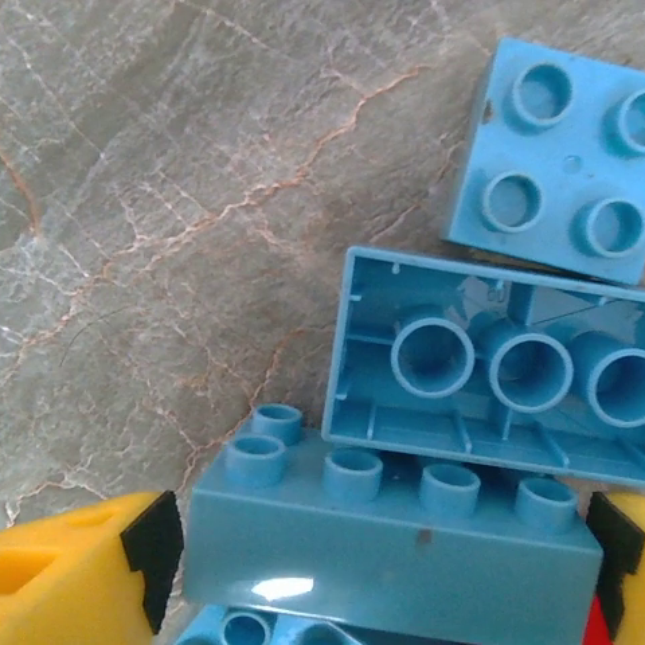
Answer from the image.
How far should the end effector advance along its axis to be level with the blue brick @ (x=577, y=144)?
Estimated 15 millimeters.

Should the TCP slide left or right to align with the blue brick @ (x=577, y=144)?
Easy: right.

